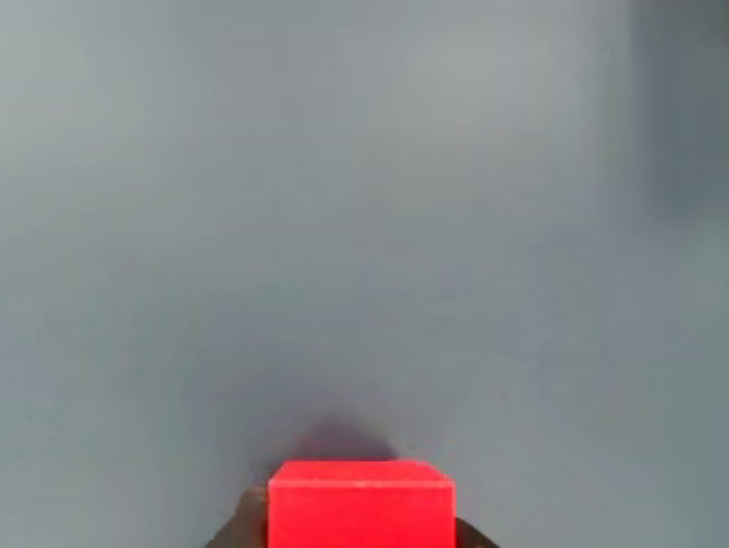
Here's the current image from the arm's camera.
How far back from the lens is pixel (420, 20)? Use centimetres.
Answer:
Approximately 17.2 centimetres.
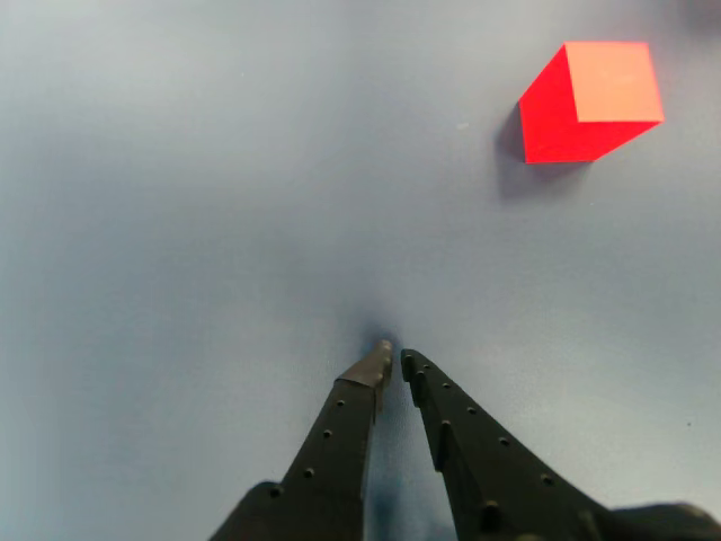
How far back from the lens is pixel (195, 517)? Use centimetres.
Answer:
Approximately 13.1 centimetres.
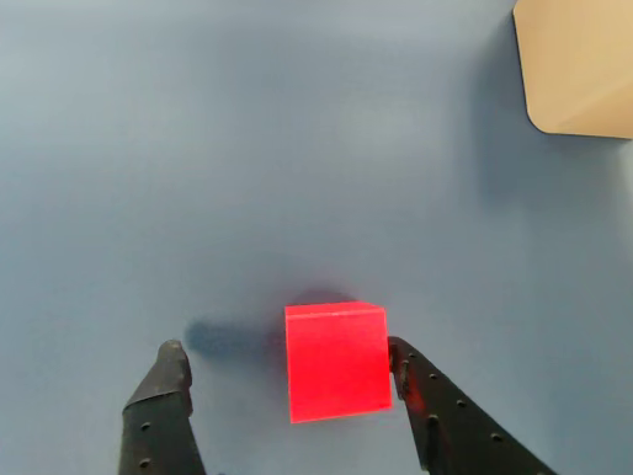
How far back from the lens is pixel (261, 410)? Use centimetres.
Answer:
Approximately 14.0 centimetres.
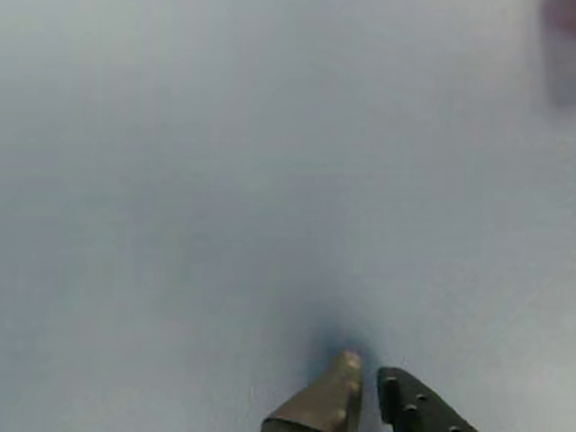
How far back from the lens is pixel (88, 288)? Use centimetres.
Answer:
Approximately 13.7 centimetres.
